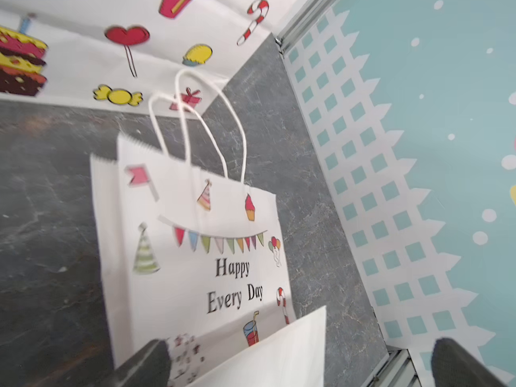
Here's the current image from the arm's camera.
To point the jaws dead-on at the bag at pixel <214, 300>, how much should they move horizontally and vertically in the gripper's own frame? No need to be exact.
Move 8 cm left and 10 cm down.
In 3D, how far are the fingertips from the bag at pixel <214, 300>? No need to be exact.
18 cm from the fingertips.
